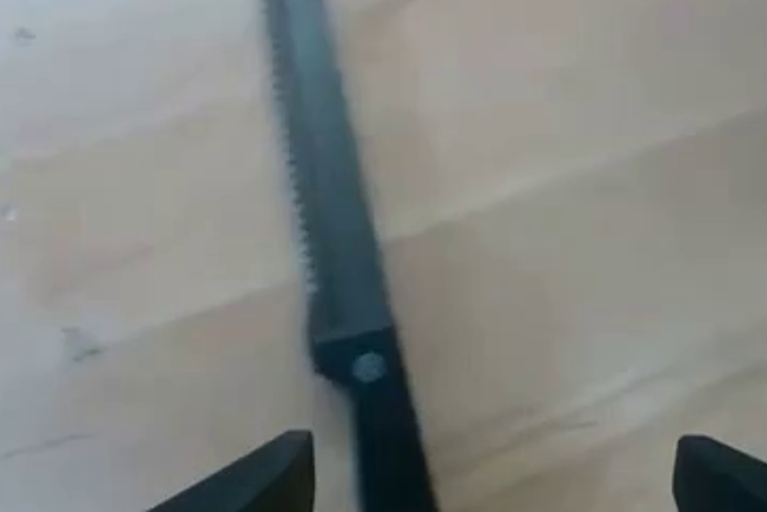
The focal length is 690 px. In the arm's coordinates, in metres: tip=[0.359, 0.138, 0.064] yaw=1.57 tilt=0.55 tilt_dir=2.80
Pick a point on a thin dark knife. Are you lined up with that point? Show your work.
Thin dark knife: at (381, 443)
Going straight down, the gripper lands at: (436, 472)
Gap right in the image: about -0.012 m
Gap up in the image: about 0.006 m
Image right, in the arm's axes = (cos(yaw), sin(yaw)) = (cos(1.57), sin(1.57)) = (0.001, 1.000)
Image up, in the arm's axes = (-sin(yaw), cos(yaw)) = (-1.000, 0.001)
Move = gap right * image right + gap up * image up = -0.012 * (0.001, 1.000) + 0.006 * (-1.000, 0.001) = (-0.006, -0.012) m
New position = tip + move = (0.359, 0.138) + (-0.006, -0.012) = (0.353, 0.126) m
Distance to move = sqrt((-0.006)^2 + (-0.012)^2) = 0.013 m
Lined up (within 0.02 m)? 0.013 < 0.02, so yes
